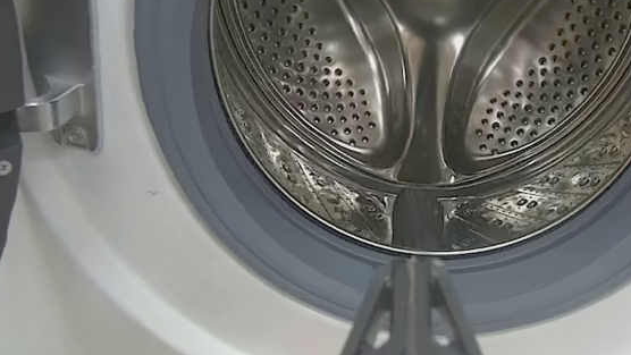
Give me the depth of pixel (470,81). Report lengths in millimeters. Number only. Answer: 681
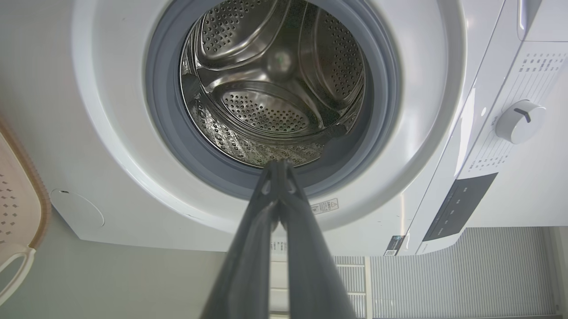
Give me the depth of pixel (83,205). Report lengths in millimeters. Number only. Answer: 411
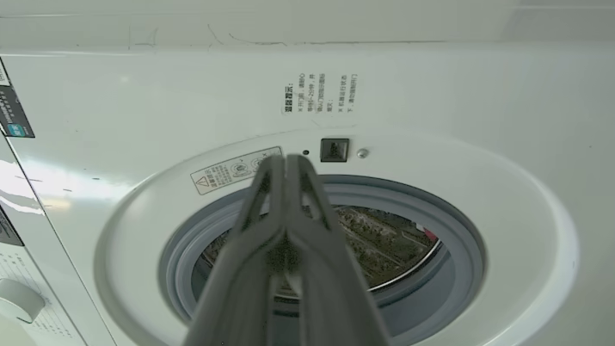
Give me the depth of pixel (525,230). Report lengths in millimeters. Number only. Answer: 419
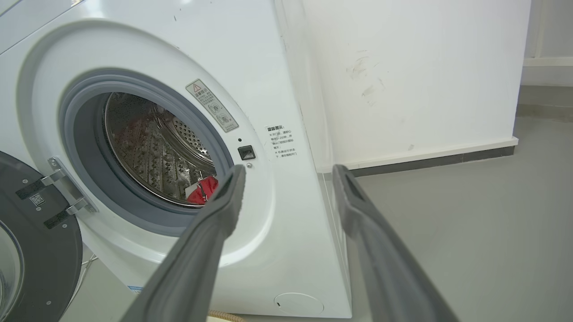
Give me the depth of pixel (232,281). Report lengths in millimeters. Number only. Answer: 496
